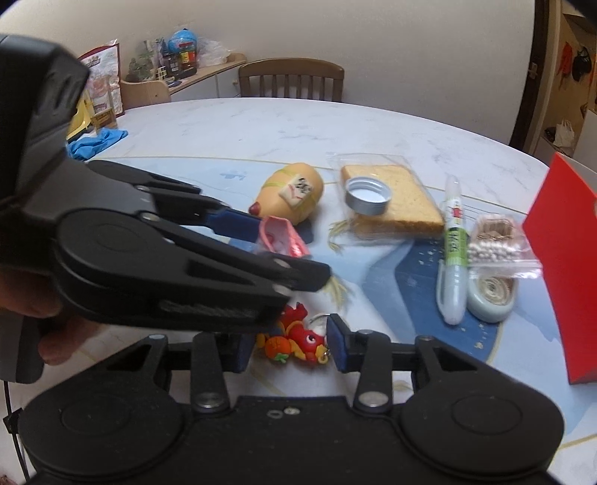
**Who's farther from the camera here, point <423, 153> or point <427, 308>?**
Point <423, 153>

**Tell me how far into the scene point <467, 90> sits, measured from the camera. Roughly is fine.**
0.87 metres

**Assess if point <347, 40> is at a larger distance from the camera than point <132, 136>.**
Yes

**Estimate the real-world distance between point <460, 322> and point <132, 136>. Roughly is fine.**
0.61 metres

**From where this photo was taken, how far away is point <460, 322>? Roughly is fine.**
0.18 metres

**Estimate the distance that separates point <467, 90> and point <427, 308>. Roughly is fine.**
1.20 metres

**What distance separates point <309, 102> from the camera? Roughly is fine.**
0.52 metres

